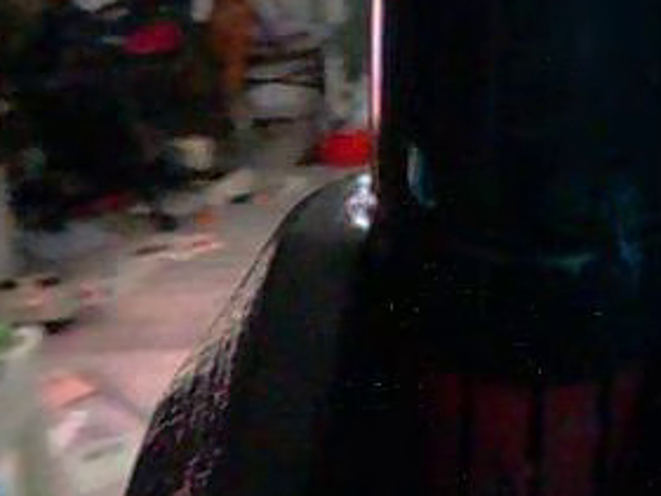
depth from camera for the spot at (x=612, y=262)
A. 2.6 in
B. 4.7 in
A.
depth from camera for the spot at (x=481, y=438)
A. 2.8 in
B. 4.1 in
A.
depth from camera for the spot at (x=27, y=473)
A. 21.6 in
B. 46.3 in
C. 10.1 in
B.
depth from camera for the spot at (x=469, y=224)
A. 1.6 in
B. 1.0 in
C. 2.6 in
C.
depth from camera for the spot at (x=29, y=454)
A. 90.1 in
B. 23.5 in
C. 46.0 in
C.
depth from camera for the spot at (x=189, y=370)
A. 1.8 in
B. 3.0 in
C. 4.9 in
B.
